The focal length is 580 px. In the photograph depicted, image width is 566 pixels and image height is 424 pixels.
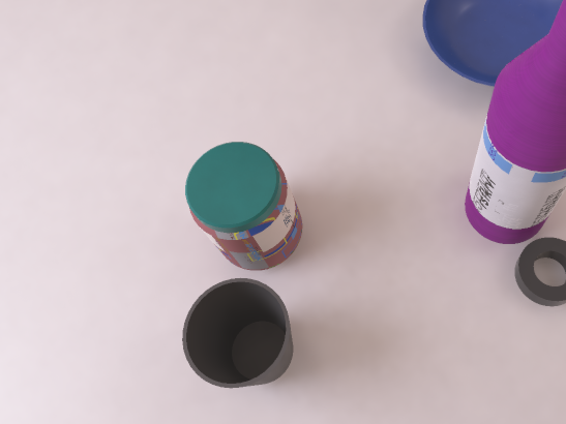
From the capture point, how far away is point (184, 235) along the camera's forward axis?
58.3 centimetres

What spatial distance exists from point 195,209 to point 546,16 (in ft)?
1.404

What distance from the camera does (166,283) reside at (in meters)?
0.567

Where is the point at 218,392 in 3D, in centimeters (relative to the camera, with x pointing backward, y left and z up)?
(-51.9, 5.5, -15.6)

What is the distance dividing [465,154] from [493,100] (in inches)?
7.47

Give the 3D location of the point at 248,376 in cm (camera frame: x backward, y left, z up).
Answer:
(-51.5, 2.9, -14.2)

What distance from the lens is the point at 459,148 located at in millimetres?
566

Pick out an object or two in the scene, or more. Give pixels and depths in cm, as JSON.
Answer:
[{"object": "cup", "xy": [238, 334], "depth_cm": 53.1}, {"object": "jar", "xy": [244, 205], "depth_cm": 46.0}]

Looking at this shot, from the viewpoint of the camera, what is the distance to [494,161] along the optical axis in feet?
1.351

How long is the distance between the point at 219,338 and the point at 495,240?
260 mm

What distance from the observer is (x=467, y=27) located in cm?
61.5

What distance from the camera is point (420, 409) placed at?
1.582 feet

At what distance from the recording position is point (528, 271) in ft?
1.605

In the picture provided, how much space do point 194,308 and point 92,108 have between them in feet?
1.024

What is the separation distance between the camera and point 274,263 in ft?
1.772
